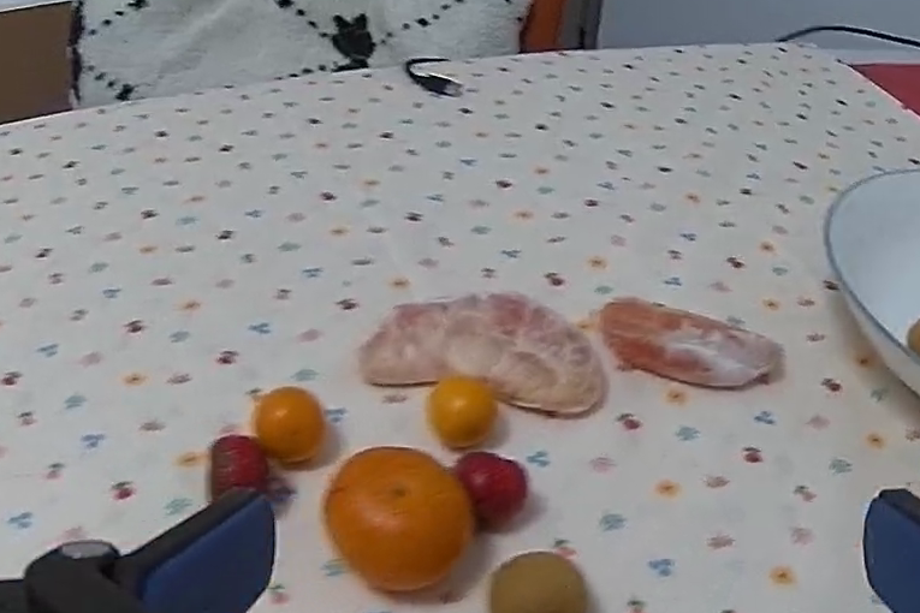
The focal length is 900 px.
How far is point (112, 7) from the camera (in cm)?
77.1
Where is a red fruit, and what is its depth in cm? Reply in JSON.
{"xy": [492, 487], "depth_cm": 26.4}
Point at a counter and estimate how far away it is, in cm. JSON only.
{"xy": [101, 253], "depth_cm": 36.5}
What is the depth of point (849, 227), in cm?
38.9
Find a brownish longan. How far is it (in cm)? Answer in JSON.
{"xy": [538, 597], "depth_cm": 23.2}
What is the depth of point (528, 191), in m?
0.446
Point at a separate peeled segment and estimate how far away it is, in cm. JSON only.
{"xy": [688, 343], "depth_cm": 33.4}
